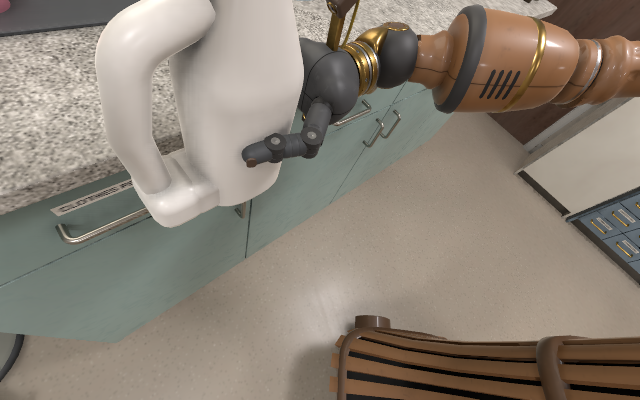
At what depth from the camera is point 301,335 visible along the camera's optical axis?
106.9 centimetres

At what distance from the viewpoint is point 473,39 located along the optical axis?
11.26 inches

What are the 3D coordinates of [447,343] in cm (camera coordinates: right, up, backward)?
(34.3, -38.5, -71.5)

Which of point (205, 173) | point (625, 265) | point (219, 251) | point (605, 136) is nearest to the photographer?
point (205, 173)

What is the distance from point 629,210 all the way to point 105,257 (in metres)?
2.471

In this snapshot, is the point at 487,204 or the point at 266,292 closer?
the point at 266,292

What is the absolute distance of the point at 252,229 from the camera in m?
0.844

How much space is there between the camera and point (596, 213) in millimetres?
1700

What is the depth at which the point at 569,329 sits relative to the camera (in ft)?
4.689

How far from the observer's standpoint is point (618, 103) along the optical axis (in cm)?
145.5

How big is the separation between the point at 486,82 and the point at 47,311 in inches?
30.08

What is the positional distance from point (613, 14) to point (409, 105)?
1.727 metres

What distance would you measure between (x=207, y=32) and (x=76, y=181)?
241mm

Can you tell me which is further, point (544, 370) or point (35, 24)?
point (544, 370)

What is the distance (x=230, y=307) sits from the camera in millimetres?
1050

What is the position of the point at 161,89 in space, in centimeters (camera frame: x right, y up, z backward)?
(-20.7, 14.4, -34.7)

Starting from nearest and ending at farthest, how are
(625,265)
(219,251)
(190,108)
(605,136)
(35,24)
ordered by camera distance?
(190,108)
(35,24)
(219,251)
(605,136)
(625,265)

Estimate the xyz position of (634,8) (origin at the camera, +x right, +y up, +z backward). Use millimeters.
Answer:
(1759, 1071, -1490)

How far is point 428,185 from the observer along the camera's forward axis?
1.678 meters

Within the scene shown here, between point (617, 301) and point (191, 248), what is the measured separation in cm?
239.3

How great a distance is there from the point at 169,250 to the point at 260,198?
0.775 ft

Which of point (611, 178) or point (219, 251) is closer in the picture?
point (219, 251)

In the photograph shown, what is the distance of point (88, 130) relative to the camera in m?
0.293
